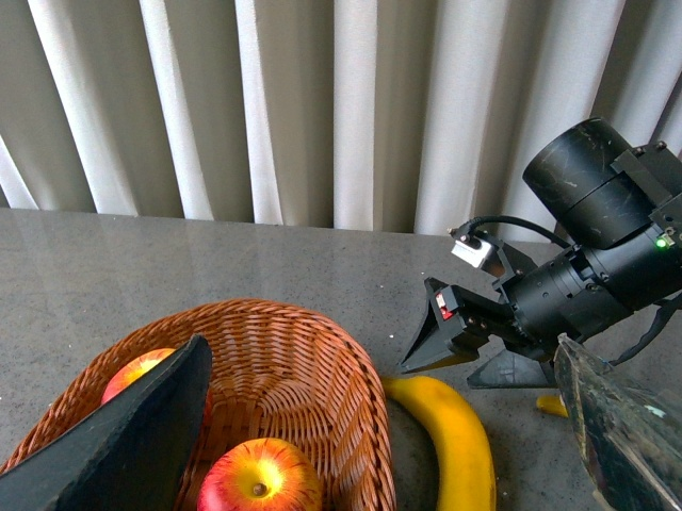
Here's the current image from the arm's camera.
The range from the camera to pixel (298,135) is 61cm.
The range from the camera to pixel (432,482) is 33cm.
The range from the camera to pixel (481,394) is 40cm.
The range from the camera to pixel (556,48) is 52cm.
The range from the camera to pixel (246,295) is 53cm.
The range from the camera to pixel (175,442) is 8cm.
